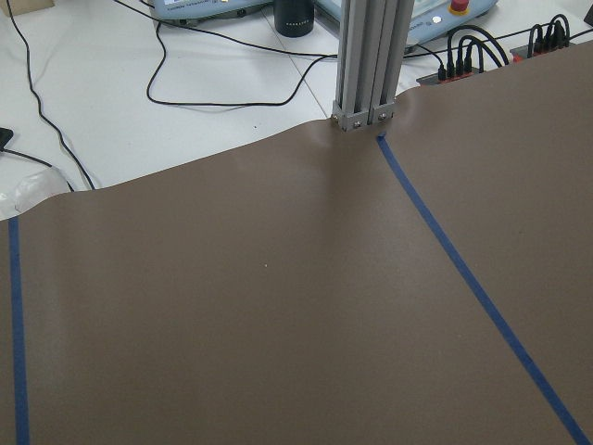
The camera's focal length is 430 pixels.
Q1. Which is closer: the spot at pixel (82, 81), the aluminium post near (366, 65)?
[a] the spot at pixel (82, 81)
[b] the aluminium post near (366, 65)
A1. b

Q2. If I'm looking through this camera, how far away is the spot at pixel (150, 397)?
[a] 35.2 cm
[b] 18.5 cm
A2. a

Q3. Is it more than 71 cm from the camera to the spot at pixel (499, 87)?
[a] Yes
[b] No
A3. b

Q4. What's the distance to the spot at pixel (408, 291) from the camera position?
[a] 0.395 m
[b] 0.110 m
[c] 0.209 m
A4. a

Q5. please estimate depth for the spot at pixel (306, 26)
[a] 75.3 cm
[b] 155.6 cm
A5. a

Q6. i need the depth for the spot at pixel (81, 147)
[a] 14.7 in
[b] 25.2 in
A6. b

